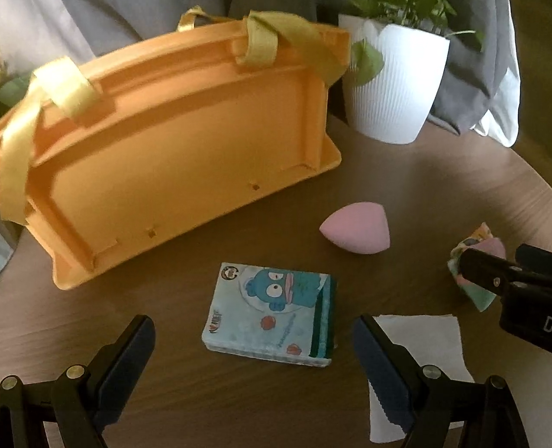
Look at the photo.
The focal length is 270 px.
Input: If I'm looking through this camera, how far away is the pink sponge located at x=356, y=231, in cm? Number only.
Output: 17.9
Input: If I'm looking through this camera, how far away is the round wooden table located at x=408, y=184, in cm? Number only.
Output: 25.3
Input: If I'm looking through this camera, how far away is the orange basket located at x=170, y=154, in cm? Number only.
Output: 16.4
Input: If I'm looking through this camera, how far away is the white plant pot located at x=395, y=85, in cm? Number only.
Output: 24.3
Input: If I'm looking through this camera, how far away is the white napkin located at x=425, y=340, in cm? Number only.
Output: 14.0
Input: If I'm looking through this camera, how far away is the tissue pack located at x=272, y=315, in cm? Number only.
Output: 13.5
